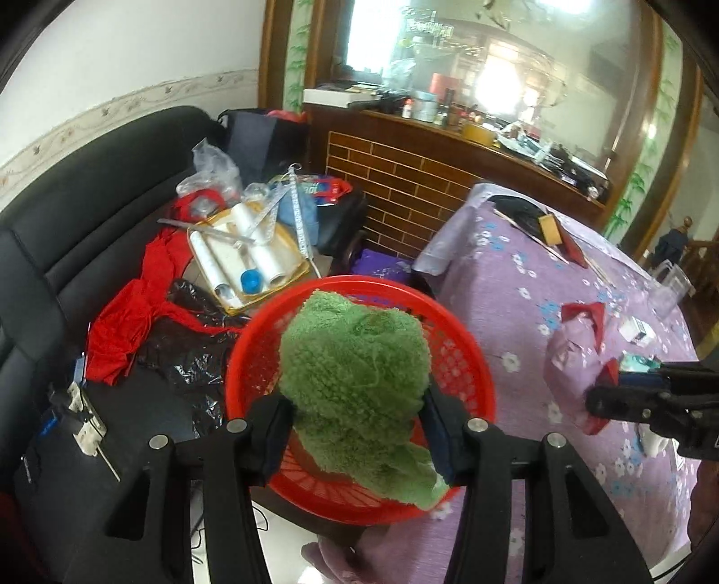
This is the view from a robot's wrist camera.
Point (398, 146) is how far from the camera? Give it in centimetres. 84.6
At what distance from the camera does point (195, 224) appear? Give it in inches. 26.3
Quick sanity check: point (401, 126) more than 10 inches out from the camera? Yes.
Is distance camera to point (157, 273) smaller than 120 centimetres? Yes.
